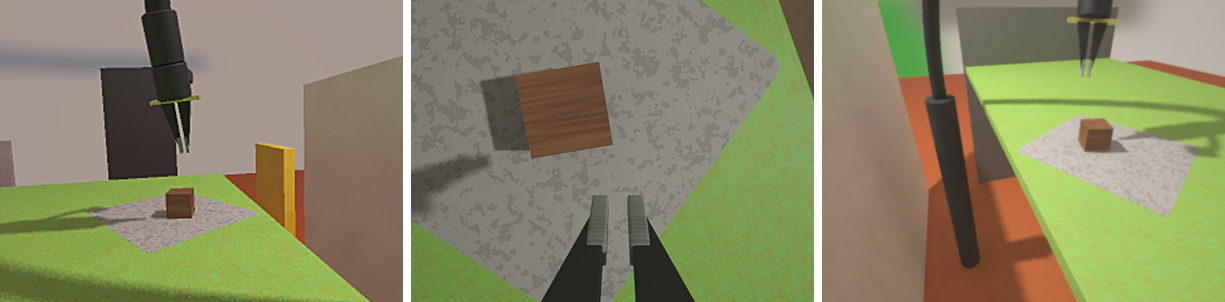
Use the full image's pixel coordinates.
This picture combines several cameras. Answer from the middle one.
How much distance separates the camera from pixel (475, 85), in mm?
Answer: roughly 257 millimetres
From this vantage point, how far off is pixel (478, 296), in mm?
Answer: roughly 274 millimetres
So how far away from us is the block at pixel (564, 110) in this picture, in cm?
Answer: roughly 21.1 centimetres
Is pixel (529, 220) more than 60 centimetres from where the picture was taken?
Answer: no
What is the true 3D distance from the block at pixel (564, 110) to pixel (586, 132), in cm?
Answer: roughly 1.8 centimetres
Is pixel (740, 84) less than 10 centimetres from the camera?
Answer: no
